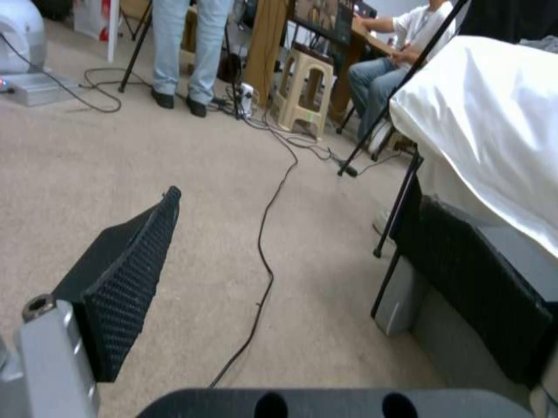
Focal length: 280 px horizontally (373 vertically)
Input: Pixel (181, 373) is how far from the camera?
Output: 0.50m
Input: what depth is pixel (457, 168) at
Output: 0.48m
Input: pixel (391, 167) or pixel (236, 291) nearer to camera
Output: pixel (236, 291)
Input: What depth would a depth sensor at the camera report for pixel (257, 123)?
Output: 1.93m
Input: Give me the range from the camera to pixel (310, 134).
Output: 2.20m
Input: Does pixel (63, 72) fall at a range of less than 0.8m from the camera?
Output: no
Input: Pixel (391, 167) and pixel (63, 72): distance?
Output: 2.24m
